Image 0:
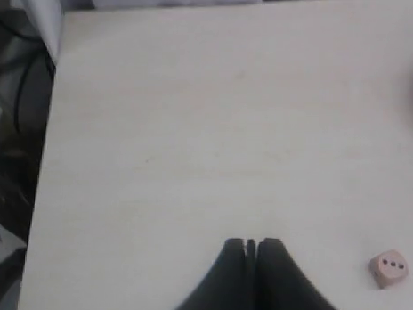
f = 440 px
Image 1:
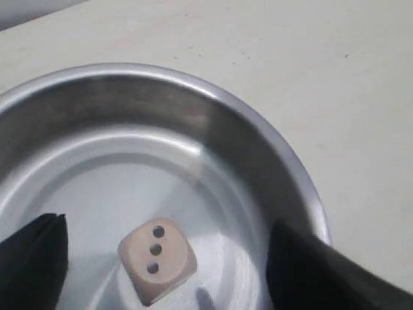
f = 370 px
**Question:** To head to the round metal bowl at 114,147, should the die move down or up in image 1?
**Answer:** Up

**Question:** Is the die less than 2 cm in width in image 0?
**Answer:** No

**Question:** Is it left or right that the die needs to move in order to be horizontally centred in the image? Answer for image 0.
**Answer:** Left

